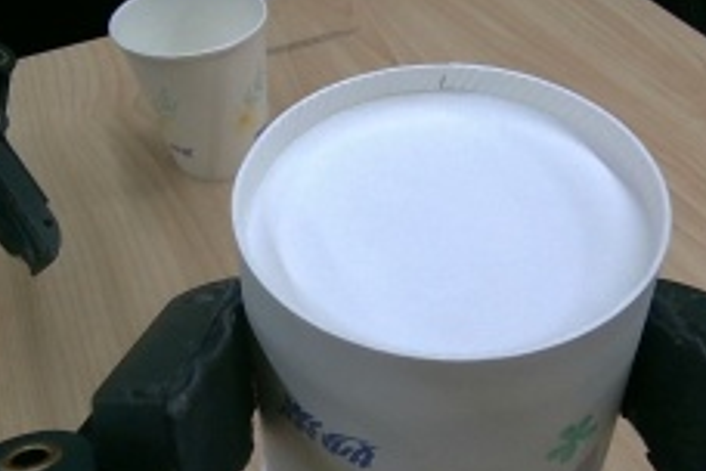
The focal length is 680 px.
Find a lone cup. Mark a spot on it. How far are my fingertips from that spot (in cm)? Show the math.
Where the fingertips would meet: pixel (438, 329), depth ≈ 11.2 cm
Lone cup: pixel (190, 66), depth ≈ 29.6 cm
Ahead = object depth − fingertip depth = 29.6 − 11.2 = 18.4 cm
Right of the fingertips ≈ -9.5 cm
Down from the fingertips ≈ -10.5 cm
Straight-line distance = √(ahead² + right² + down²) = √(18.4² + (-9.5)² + (-10.5)²) = 23.2 cm
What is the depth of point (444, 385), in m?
0.07
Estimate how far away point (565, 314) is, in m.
0.07
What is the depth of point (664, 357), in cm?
8.5
